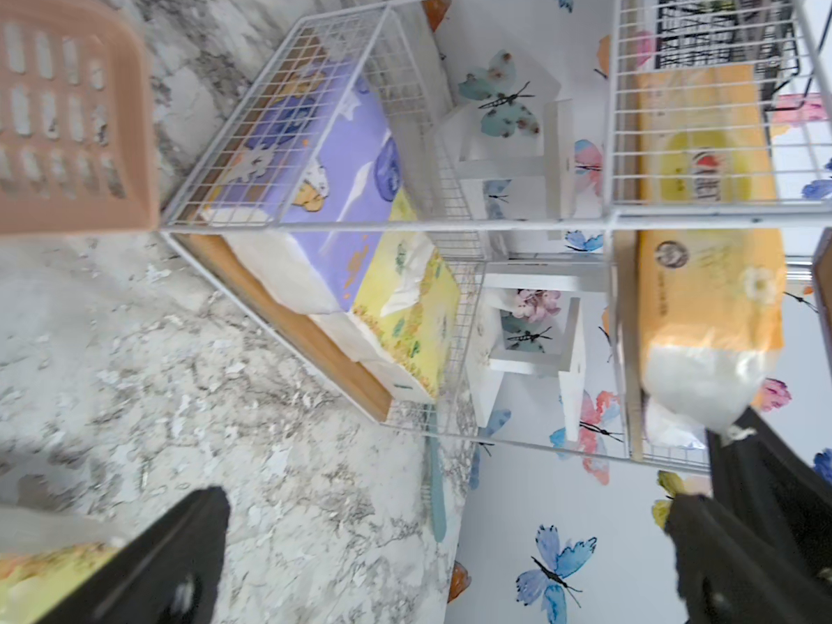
gripper to the pink scoop at (10, 99) move?? left right up down fwd back

left by 7 inches; up by 2 inches; forward by 5 inches

Horizontal alignment with the yellow-green pack at (408, 322) requires moving which way, left or right?

left

Depth to the yellow-green pack at (408, 322), please.

16 inches

